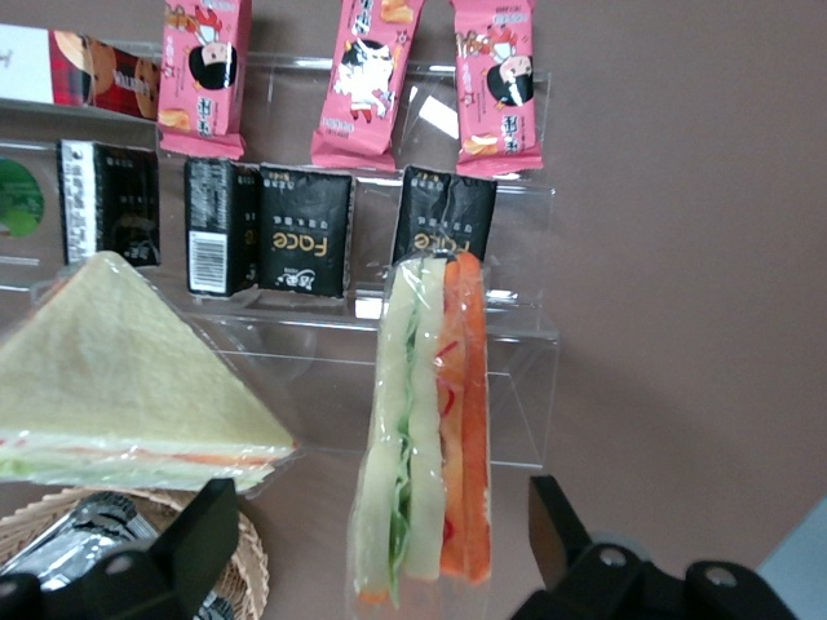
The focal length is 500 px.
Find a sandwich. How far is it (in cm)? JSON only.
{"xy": [119, 399], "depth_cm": 21.0}
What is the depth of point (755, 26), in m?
0.37
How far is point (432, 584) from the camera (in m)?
0.18
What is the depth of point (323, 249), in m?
0.29
